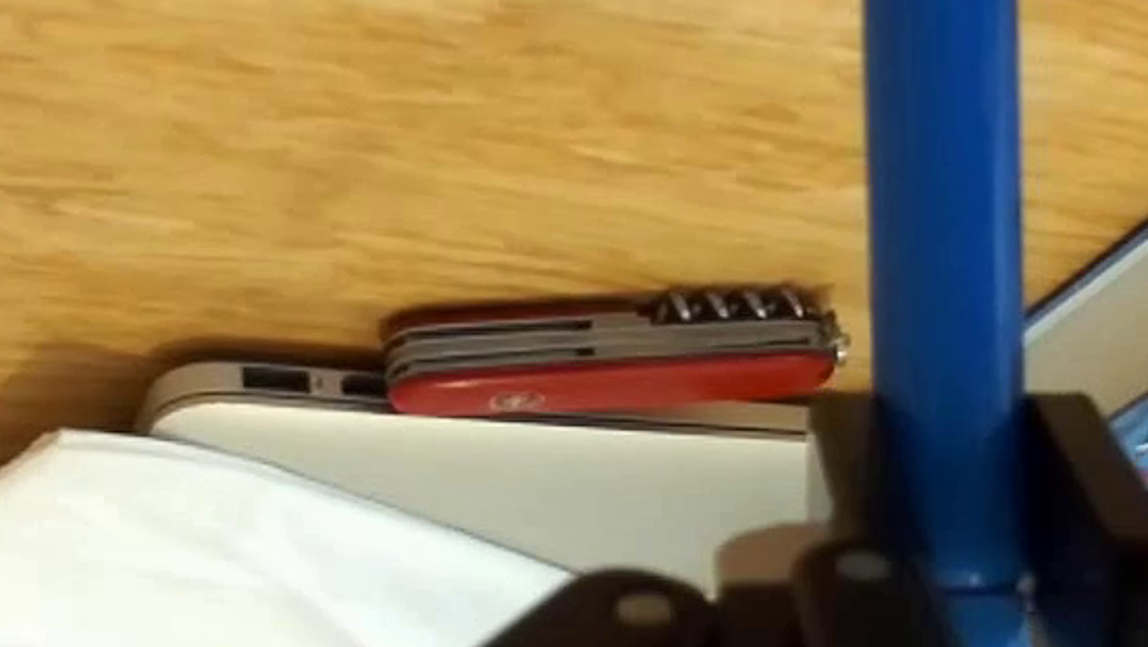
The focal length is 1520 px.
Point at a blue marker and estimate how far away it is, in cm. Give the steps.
Location: (941, 86)
Opposite edges: (867, 173), (1019, 170)
Apparent span = √((1019 − 867)² + (173 − 170)²) = 152 px
Actual span ≈ 1.6 cm
Distance from the camera = focal length × actual span / apparent span = 1520 × 1.6 / 152 = 16.0 cm
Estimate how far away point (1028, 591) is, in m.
0.158
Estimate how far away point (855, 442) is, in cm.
15.5
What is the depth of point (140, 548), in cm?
30.4
